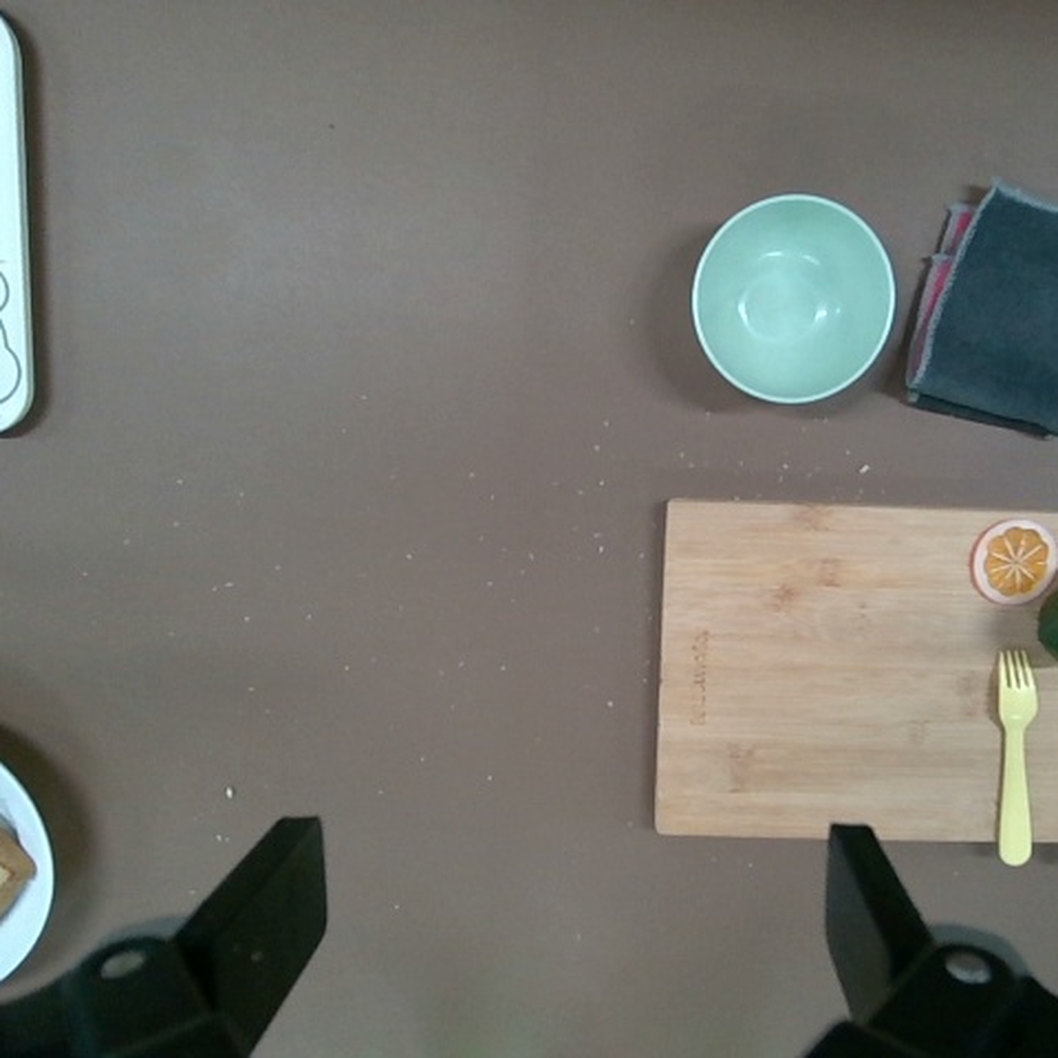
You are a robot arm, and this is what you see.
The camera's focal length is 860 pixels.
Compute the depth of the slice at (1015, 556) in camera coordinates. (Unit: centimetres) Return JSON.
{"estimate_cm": 56.3}

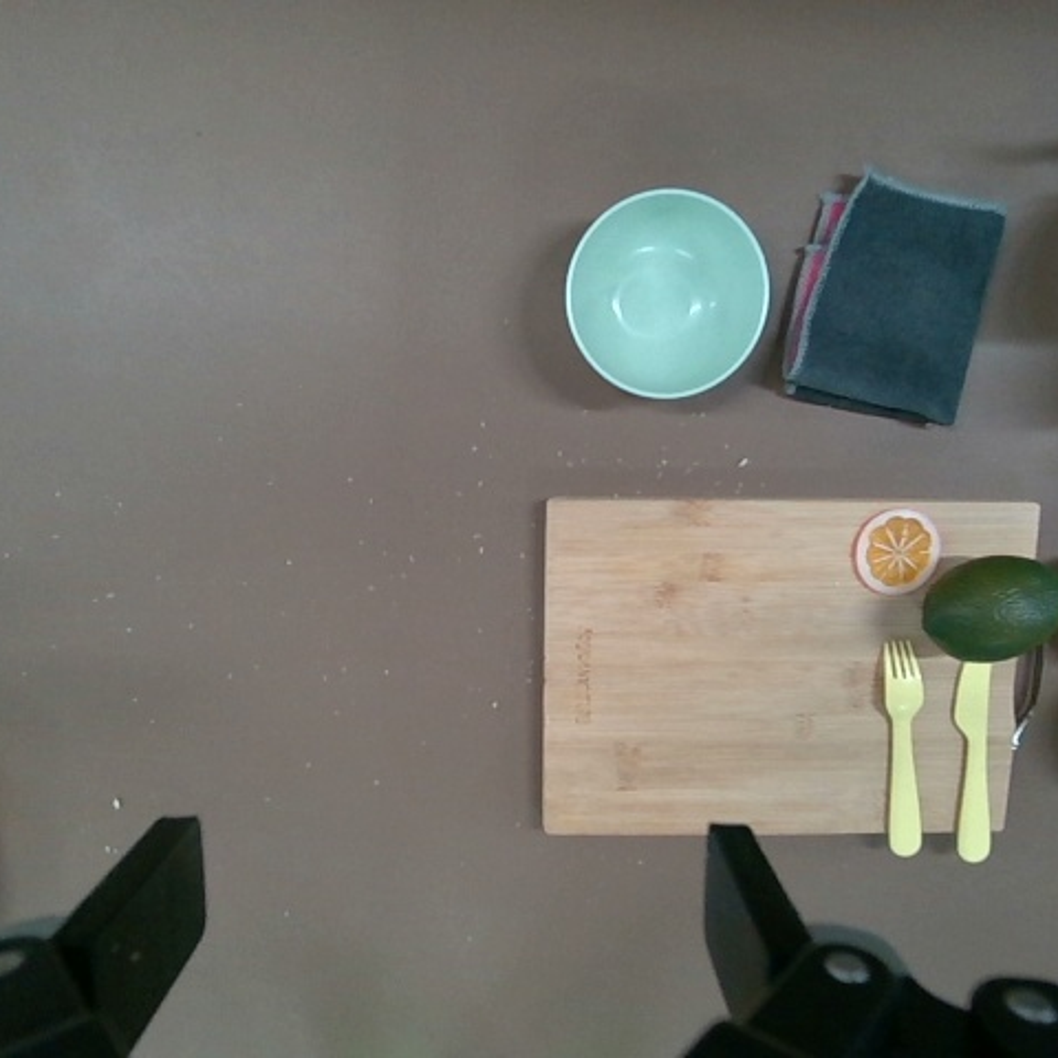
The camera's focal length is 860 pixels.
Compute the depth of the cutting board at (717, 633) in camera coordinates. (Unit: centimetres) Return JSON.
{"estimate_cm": 57.4}

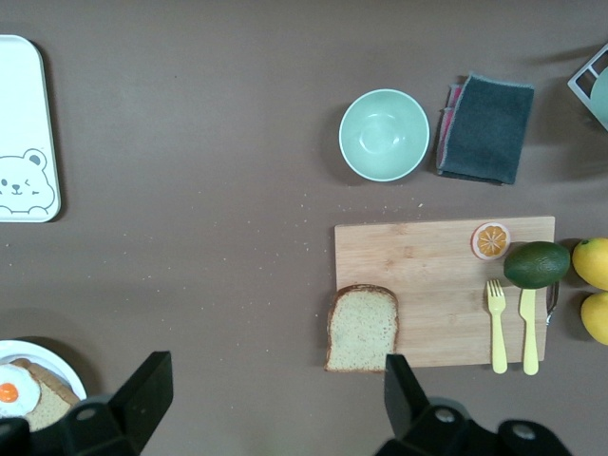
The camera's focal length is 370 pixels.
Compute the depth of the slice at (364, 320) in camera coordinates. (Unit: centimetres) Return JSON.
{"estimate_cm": 56.1}

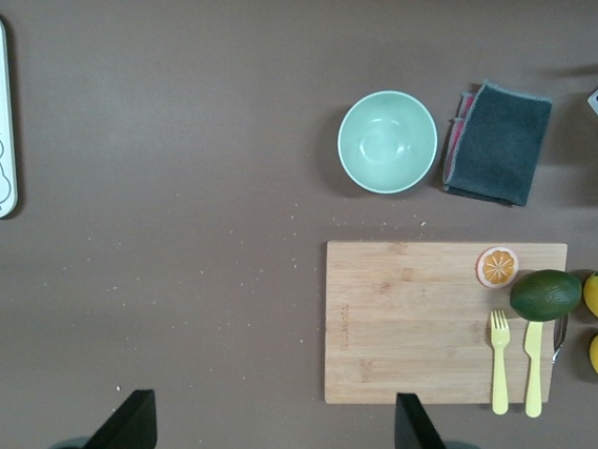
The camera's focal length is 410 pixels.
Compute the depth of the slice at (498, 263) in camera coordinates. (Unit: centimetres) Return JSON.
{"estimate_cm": 54.9}

